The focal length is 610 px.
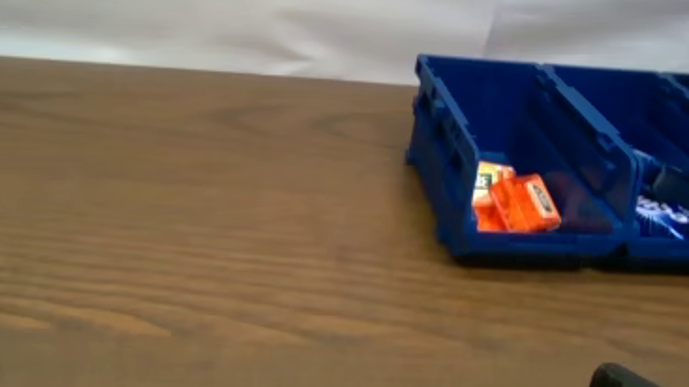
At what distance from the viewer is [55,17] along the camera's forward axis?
1.855ft

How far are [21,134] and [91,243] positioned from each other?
0.521 ft

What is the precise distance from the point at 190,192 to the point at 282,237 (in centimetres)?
8.0

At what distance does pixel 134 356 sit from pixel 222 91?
32.4 centimetres

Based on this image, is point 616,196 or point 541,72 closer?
point 616,196

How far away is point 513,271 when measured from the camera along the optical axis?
0.406 metres

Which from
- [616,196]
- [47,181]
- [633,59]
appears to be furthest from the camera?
[633,59]

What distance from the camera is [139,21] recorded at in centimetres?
57.4

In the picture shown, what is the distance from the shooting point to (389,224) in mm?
430

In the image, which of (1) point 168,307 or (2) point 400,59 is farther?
(2) point 400,59

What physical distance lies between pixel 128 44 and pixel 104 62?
0.111ft

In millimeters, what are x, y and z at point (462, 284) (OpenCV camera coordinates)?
(72, 56, 389)

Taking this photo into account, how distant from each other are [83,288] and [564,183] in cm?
32.0

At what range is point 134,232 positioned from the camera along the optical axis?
15.06 inches

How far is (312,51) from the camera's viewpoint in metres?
0.604

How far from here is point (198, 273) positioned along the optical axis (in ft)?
1.185

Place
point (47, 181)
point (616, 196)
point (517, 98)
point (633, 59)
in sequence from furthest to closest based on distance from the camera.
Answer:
1. point (633, 59)
2. point (517, 98)
3. point (47, 181)
4. point (616, 196)

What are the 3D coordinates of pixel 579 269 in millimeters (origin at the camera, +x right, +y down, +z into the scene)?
(152, 49, 418)

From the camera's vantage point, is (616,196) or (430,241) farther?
(430,241)

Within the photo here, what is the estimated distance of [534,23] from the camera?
0.602m

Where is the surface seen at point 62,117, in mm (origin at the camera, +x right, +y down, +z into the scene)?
(-239, -64, 491)

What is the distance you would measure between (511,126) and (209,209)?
25.6cm

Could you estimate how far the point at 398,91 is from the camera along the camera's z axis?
24.47 inches
